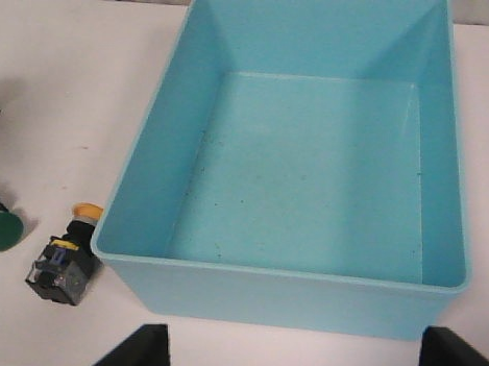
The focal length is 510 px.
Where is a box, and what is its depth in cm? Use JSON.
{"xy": [288, 192], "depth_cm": 47.4}
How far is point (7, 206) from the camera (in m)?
0.472
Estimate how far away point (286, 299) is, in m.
0.347
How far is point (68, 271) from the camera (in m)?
0.394
